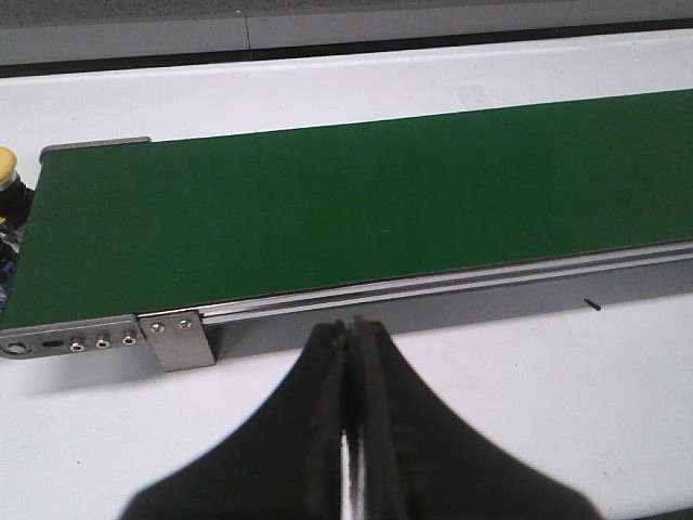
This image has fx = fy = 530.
how far away is the surface at (356, 459) from the camera in this shot
In centimeters, please.
10.9 centimetres
Give the depth of the surface at (311, 199) relative to the camera. In centimeters, please.
36.8 centimetres
the depth at the surface at (12, 37) in centimeters?
53.1 centimetres
The surface at (4, 134) or the surface at (487, 387), farther from camera?
the surface at (4, 134)
Along the viewing direction, how far away is the surface at (627, 492) in centimeters?
32.1 centimetres
Kindly provide the distance between the surface at (518, 198) and the surface at (356, 459). In centimeters, please.
29.6 centimetres
More than 20 centimetres between the camera and the surface at (518, 198)? True or false?
true
